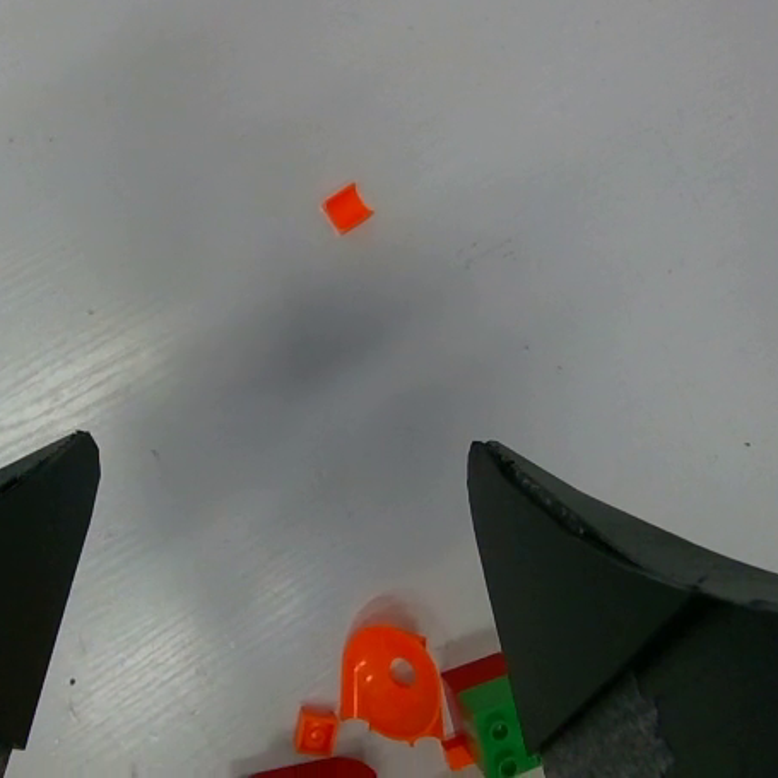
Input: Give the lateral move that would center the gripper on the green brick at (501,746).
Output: 8.6 cm to the right, approximately.
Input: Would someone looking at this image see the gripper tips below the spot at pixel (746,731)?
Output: No.
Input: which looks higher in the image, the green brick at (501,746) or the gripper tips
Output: The gripper tips are higher in the image.
